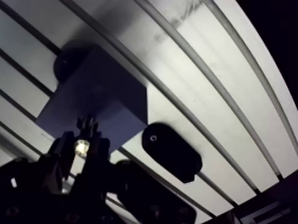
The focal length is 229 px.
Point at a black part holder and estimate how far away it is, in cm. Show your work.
Pixel: (171, 152)
Opposite edges: (159, 165), (184, 138)
Span in the image = sqrt((184 - 159)**2 + (165 - 138)**2) = 37 px
Physical span ~ 4.6 cm
Distance from the camera = focal length * physical span / span in the image = 229 * 4.6 / 37 = 28.5 cm
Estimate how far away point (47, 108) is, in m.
0.189
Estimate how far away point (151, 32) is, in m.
0.215
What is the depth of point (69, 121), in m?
0.197
